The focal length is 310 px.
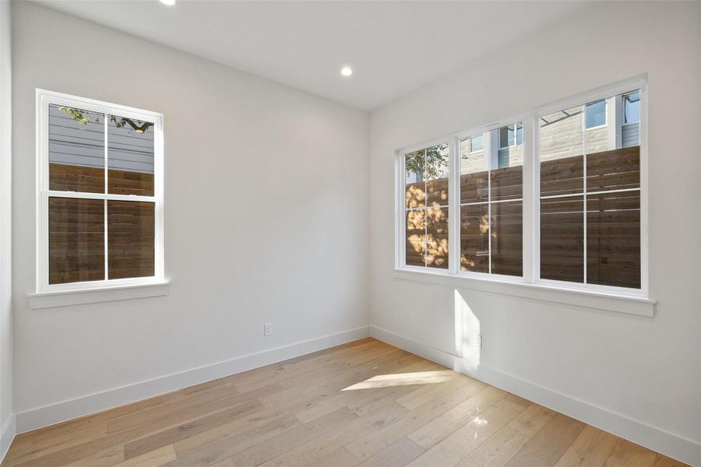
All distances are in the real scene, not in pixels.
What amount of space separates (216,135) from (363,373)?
2686 millimetres

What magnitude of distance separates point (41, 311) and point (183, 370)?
1120 millimetres

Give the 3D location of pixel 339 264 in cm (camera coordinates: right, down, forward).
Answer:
(-14, 38, 388)

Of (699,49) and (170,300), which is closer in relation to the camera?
(699,49)

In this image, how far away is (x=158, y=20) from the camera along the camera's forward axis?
2389mm

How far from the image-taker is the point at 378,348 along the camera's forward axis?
12.2 feet

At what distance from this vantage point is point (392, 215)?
3.88 m

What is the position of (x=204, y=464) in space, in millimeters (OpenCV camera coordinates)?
(-870, 1376, 1868)

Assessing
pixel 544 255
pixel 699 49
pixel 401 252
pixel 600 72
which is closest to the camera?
pixel 699 49

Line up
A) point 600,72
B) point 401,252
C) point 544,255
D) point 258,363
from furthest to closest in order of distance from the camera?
point 401,252 → point 258,363 → point 544,255 → point 600,72

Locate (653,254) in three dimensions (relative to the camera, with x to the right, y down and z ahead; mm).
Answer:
(1928, 132, 1997)

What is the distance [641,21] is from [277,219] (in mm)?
3222

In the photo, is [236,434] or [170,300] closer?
[236,434]

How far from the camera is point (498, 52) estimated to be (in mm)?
2773

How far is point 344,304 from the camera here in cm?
393

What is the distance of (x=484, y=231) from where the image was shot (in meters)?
3.02

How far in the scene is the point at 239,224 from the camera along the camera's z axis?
310cm

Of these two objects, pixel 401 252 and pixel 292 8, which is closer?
pixel 292 8

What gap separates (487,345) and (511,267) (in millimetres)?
747

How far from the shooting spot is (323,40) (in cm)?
263

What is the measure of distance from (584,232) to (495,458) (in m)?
1.71

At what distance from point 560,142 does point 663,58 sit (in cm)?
72

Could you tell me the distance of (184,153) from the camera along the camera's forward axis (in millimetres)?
2803
